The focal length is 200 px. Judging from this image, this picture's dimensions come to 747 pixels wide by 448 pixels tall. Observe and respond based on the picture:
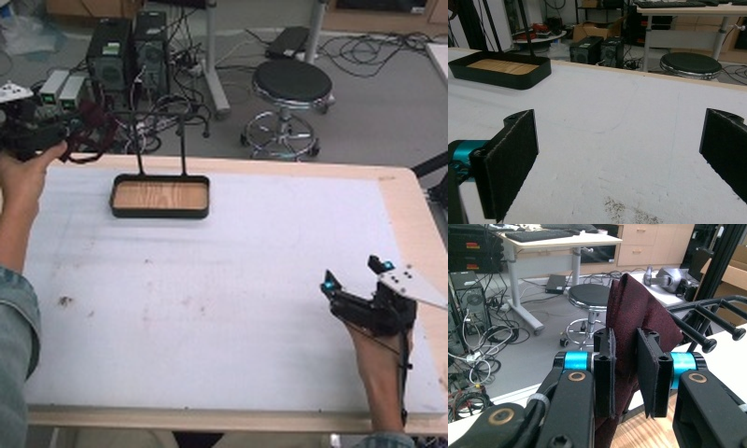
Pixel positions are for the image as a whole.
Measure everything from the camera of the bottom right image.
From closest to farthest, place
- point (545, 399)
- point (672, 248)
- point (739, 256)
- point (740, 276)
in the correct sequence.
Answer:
point (545, 399)
point (740, 276)
point (739, 256)
point (672, 248)

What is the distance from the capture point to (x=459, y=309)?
128.4 centimetres

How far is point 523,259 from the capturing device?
154.3 centimetres

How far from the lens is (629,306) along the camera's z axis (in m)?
0.11

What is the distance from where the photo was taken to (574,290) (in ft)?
3.90

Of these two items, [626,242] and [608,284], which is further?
[626,242]

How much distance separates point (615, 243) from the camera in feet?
4.75

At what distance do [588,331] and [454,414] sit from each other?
0.84 m

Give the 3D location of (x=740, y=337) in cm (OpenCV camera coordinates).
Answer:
(12.2, 0.1, 16.6)

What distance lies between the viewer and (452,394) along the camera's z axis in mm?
1040

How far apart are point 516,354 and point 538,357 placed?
0.475 feet

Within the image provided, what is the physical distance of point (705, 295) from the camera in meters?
1.31

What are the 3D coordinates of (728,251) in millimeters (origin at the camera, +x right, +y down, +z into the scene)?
(758, -488, 1133)

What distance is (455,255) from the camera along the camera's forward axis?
214.5 cm

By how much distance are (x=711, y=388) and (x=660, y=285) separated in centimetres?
241.8

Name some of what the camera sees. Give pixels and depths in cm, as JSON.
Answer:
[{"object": "dark red cloth", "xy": [636, 317], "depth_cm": 11.5}]

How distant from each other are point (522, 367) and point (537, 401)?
4.151 ft

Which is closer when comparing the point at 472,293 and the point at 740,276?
the point at 472,293
